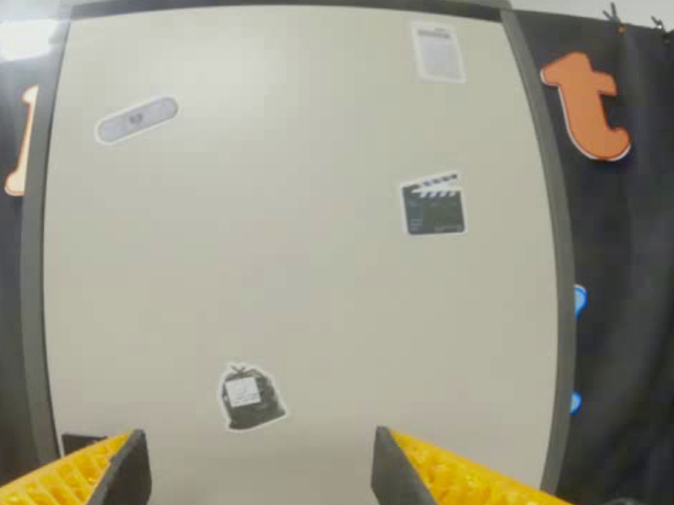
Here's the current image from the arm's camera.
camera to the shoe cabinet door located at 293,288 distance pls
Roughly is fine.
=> Estimated at 26 cm.
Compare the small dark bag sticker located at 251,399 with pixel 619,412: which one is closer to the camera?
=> The small dark bag sticker located at 251,399 sits closer.
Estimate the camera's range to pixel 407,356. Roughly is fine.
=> 26 cm, roughly.
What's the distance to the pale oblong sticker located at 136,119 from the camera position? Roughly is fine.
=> 26 cm.
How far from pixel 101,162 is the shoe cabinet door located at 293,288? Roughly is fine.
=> Estimated: 15 cm.
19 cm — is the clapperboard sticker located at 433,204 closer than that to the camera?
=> No
